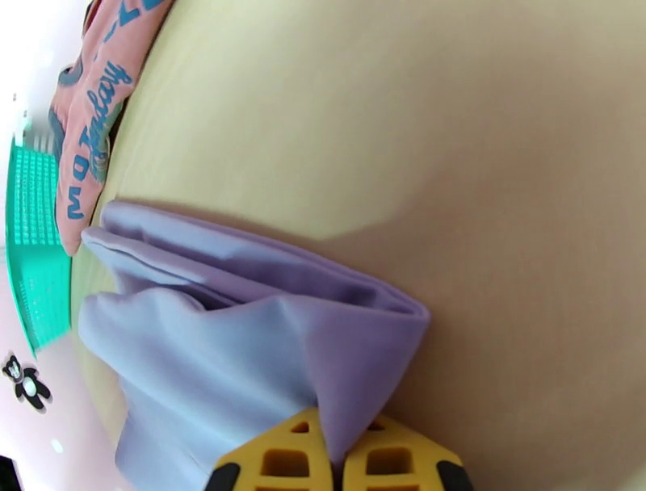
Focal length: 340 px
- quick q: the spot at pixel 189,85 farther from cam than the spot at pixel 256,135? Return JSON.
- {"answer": true}
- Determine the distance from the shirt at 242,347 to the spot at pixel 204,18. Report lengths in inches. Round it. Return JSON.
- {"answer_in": 6}
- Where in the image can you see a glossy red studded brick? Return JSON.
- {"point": null}
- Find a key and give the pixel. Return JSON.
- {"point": null}
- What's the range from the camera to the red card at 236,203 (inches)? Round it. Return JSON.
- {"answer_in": null}
